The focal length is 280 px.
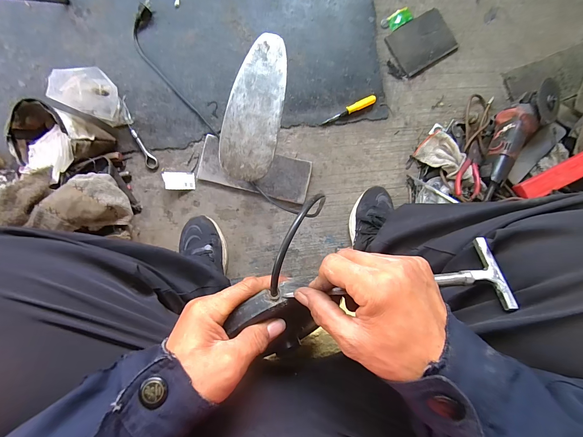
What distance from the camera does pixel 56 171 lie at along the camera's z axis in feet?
1.567

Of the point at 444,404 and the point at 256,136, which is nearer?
the point at 444,404

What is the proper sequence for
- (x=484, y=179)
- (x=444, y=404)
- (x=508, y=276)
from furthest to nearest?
(x=484, y=179) > (x=508, y=276) > (x=444, y=404)

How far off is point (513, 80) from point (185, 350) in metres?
0.845

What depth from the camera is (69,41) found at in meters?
0.562

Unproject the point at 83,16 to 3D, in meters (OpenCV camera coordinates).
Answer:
(-0.414, -0.403, 0.559)

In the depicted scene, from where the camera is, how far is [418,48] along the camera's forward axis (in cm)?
62.7

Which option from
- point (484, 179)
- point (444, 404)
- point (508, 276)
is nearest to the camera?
point (444, 404)

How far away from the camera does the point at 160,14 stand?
1.872ft

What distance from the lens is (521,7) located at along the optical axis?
633 millimetres

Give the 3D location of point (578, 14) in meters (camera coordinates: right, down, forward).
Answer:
(0.655, -0.466, 0.632)

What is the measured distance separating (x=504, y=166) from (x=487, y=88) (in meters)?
0.207

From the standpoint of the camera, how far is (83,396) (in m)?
0.197

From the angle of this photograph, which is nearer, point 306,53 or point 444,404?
point 444,404

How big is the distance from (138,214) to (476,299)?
0.607m

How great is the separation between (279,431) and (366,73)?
66.5 cm

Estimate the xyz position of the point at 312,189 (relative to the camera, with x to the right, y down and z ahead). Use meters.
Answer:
(0.049, -0.066, 0.639)

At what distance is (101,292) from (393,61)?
69.7 cm

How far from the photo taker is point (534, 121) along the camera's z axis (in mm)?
582

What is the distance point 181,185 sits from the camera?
59.4 centimetres

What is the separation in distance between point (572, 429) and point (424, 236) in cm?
26.1

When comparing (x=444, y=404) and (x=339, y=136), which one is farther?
(x=339, y=136)

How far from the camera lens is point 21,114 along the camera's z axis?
500 millimetres
